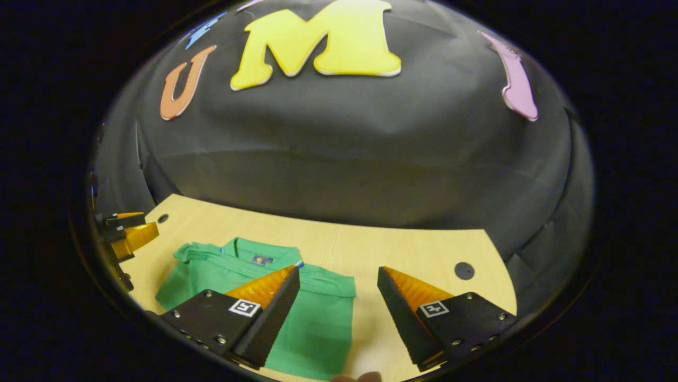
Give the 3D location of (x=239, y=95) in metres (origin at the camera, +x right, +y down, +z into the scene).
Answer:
(-0.216, -0.244, 0.255)

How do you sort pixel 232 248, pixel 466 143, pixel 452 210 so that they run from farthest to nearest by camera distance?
pixel 452 210 > pixel 232 248 > pixel 466 143

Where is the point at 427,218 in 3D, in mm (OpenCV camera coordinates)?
(210, 63, 366)

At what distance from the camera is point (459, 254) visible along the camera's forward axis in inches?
11.27

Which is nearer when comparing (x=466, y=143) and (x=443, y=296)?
(x=443, y=296)

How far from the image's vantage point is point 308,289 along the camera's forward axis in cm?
23.4

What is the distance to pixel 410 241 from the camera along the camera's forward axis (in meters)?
0.338

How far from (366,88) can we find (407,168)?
0.183 metres

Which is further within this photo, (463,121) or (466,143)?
(466,143)

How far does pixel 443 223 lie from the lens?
368 millimetres

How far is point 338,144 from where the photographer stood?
297 millimetres

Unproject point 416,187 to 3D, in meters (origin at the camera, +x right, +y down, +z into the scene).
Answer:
(0.156, -0.018, 0.322)

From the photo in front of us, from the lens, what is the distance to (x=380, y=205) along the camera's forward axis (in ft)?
1.187

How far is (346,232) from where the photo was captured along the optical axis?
14.50 inches

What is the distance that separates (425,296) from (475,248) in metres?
0.355

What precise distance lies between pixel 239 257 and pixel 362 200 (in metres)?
0.292

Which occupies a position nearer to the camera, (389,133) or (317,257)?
(389,133)

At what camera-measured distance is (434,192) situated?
1.054 ft

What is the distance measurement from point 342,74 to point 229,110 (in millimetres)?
259

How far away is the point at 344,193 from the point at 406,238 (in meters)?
0.177

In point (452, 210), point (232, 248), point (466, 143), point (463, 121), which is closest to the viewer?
point (463, 121)

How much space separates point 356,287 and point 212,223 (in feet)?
1.307

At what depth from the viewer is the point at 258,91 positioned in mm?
251
